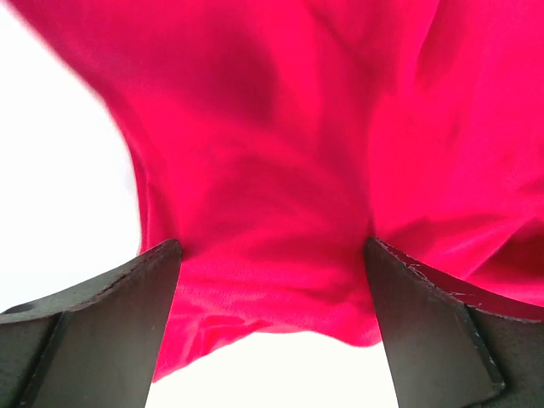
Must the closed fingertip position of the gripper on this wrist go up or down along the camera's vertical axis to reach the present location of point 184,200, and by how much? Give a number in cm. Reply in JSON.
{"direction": "up", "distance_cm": 2.0}

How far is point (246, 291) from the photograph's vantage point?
14.6 cm

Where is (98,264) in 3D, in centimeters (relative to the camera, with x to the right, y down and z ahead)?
(-10.4, 3.4, 19.3)

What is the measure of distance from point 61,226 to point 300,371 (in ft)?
0.639

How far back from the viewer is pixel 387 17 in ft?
0.315

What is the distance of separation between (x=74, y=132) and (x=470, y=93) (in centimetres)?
15.8

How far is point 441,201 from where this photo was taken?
0.130 meters

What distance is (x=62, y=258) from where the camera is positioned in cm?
19.1

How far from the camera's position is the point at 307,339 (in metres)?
0.230

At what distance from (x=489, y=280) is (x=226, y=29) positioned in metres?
0.159

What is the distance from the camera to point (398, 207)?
0.439 ft

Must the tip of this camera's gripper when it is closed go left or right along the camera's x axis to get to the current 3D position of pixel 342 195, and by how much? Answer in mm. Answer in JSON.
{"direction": "right", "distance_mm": 29}

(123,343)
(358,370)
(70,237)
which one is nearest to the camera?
(123,343)

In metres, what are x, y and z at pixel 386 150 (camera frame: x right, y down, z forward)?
(0.042, -0.021, 0.124)

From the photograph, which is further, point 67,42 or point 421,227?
point 421,227

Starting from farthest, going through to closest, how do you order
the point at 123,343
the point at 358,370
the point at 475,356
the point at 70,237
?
1. the point at 358,370
2. the point at 70,237
3. the point at 123,343
4. the point at 475,356

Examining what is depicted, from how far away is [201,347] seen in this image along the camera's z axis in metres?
0.204

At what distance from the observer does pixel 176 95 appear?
0.393ft

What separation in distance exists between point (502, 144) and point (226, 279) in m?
0.119

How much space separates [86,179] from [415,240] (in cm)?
15.4

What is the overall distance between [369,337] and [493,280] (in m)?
0.068

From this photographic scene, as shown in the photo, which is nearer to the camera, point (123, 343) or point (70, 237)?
point (123, 343)

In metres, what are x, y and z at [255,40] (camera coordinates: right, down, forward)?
(-0.006, -0.055, 0.109)

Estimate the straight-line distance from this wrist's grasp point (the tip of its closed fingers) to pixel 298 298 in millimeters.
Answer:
26

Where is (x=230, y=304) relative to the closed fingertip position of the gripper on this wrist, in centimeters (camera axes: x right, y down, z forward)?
(-1.8, 2.7, 0.1)

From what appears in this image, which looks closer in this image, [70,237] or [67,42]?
[67,42]

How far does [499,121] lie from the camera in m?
0.115
